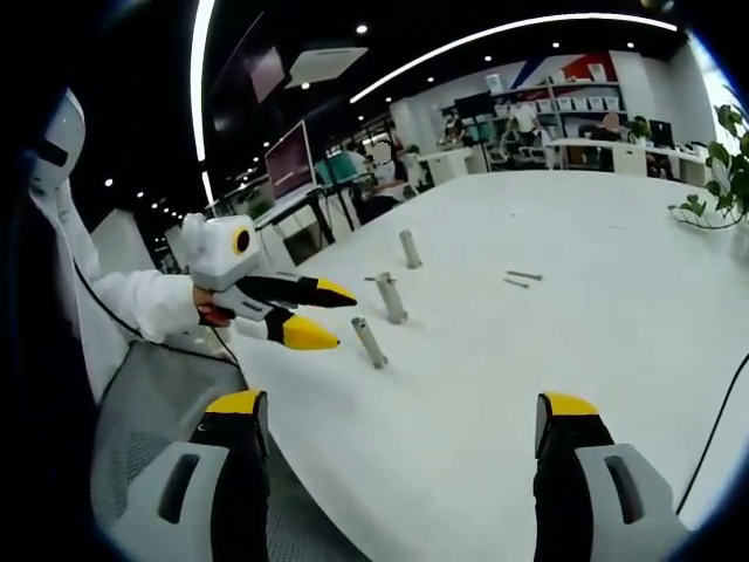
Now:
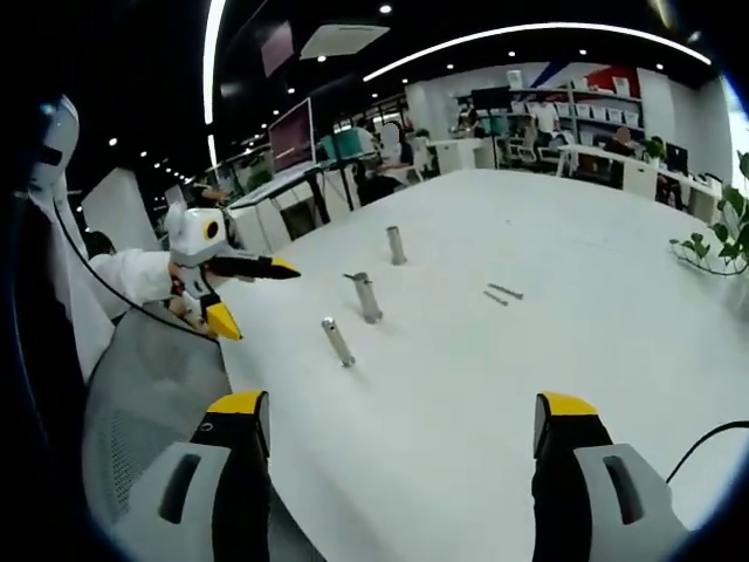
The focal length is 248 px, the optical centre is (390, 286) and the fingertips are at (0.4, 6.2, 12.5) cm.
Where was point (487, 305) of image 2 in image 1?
[509, 291]
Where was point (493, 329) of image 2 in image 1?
[516, 314]
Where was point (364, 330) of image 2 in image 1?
[392, 330]
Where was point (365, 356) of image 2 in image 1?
[396, 356]
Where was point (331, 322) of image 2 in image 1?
[362, 319]
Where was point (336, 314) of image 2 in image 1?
[364, 315]
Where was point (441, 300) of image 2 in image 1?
[463, 293]
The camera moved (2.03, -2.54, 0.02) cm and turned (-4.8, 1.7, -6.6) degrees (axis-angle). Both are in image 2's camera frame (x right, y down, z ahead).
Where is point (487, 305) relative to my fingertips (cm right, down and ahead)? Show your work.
In image 1: (509, 291)
Lens distortion: small
With the camera's turn undone = (509, 291) rotated by (4.8, -1.7, 6.6) degrees = (500, 283)
Disparity in y = 283 − 305 = -22 px
Pixels from centre = 283 − 286 = -3 px
Depth = (focal length × move down − pixels from centre × move ahead) / disparity = (248 × (-2.54) − (-3) × 0.02) / (-22) = (-629.92 − (-0.06)) / (-22) = -629.86 / (-22) = 28.6 cm
Right of the camera ≈ 11.9 cm
Down from the camera ≈ 2.3 cm
Offset = (right, down, depth) − fingertips = (11.9, 2.3, 28.6) − (0.4, 6.2, 12.5) = (11.5, -3.9, 16.1) cm
If I closed now, would that point be between the fingertips? no
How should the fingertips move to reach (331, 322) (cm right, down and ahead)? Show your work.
In image 1: (362, 319)
Lens distortion: small
With the camera's turn undone = (362, 319) rotated by (4.8, -1.7, 6.6) degrees = (352, 294)
Disparity in y = 294 − 322 = -28 px
Pixels from centre = 294 − 286 = 8 px
Depth = (focal length × move down − pixels from centre × move ahead) / disparity = (248 × (-2.54) − 8 × 0.02) / (-28) = (-629.92 − 0.16) / (-28) = -630.08 / (-28) = 22.5 cm
Right of the camera = (x − centre x) × depth / focal length = (331 − 390) × 22.5 / 248 = -5.4 cm
Down from the camera = (y − centre y) × depth / focal length = (322 − 286) × 22.5 / 248 = 3.3 cm
Offset = (right, down, depth) − fingertips = (-5.4, 3.3, 22.5) − (0.4, 6.2, 12.5) = (-5.8, -2.9, 10.0) cm
If I closed now, would that point be between the fingertips? no
